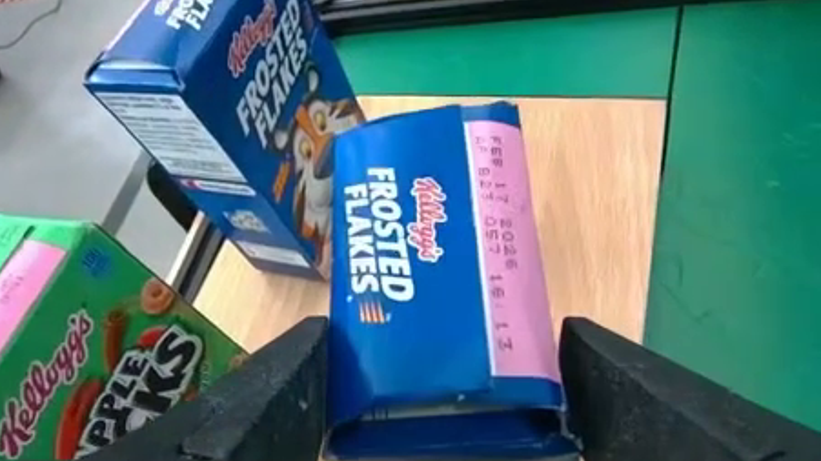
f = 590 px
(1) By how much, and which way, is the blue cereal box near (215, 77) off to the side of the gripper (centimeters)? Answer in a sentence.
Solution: Centering the tool tip on the blue cereal box near (215, 77) calls for a sideways translation of 6.4cm to the left.
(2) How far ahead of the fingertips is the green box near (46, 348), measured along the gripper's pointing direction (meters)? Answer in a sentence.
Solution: Projected onto the approach axis, the distance from the fingertips to the green box near (46, 348) comes to 0.023m.
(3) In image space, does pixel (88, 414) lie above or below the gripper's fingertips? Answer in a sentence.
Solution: Pixel (88, 414) appears below the gripper's fingertips in the camera image.
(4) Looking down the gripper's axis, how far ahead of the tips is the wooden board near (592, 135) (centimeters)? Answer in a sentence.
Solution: Along where the gripper points, the separation between its tips and the wooden board near (592, 135) is 17.0cm.
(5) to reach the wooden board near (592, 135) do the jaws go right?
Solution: Yes.
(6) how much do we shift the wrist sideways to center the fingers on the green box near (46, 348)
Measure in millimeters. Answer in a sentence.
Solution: The side offset from the fingertips to the green box near (46, 348) works out to 91mm to the left.
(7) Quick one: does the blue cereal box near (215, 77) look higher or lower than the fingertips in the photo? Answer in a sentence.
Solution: In the photo, the blue cereal box near (215, 77) appears higher than the fingertips.
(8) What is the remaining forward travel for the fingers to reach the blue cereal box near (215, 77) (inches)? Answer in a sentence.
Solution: The approach-axis offset between the TCP and the blue cereal box near (215, 77) is 3.4in.
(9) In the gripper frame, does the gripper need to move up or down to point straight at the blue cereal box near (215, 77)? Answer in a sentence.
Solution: In the gripper frame, pointing straight at the blue cereal box near (215, 77) requires the gripper to move up.
